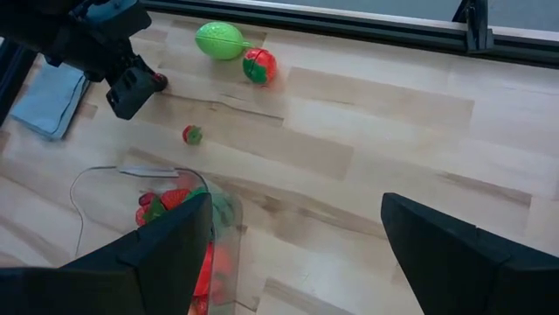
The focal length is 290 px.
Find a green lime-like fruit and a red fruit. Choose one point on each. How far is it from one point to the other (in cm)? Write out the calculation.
Green lime-like fruit: at (220, 40), depth ~ 38.2 cm
Red fruit: at (173, 196), depth ~ 36.0 cm
Offset across the image ~ 21.3 cm
Depth offset = 38.2 - 36.0 = 2.2 cm
Straight-line distance = sqrt(offset across the image**2 + depth offset**2) = sqrt(21.3**2 + 2.2**2) = 21.4 cm
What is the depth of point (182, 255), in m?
0.078
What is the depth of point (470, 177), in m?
0.302
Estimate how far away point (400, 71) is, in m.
0.348
